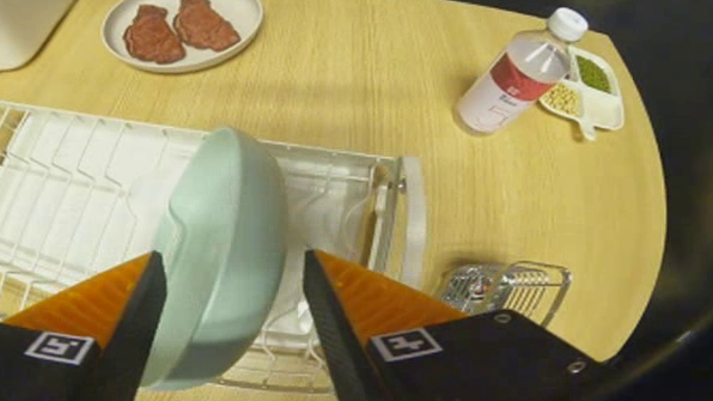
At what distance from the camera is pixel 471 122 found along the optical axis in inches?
15.40

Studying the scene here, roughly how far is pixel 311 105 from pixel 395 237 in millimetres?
173

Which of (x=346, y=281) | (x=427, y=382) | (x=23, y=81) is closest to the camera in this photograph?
(x=427, y=382)

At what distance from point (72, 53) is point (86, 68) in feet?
0.144

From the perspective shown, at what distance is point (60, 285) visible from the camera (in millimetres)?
283

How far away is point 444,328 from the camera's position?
0.324 feet

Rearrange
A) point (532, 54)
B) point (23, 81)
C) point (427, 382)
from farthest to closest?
point (23, 81), point (532, 54), point (427, 382)

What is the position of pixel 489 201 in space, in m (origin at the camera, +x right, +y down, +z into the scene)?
(0.139, 0.007, 0.393)

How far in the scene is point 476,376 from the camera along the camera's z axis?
3.13 inches

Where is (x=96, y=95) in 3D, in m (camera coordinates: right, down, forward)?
(-0.286, -0.129, 0.350)

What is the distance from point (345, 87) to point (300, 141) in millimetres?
89

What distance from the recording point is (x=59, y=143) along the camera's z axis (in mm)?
315

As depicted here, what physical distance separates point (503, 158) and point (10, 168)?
54.0cm

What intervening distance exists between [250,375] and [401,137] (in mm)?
292

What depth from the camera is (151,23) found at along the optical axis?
36.8 centimetres

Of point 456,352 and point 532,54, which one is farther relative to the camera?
point 532,54

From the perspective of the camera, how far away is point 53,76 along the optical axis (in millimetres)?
344

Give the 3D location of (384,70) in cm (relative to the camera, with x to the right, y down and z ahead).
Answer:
(3.8, -16.3, 42.0)

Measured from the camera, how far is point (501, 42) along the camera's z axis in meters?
0.464

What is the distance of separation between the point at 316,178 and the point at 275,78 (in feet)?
0.461

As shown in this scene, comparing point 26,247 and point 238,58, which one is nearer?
point 26,247

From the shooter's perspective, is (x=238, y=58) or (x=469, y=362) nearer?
(x=469, y=362)

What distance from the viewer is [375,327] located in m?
0.108
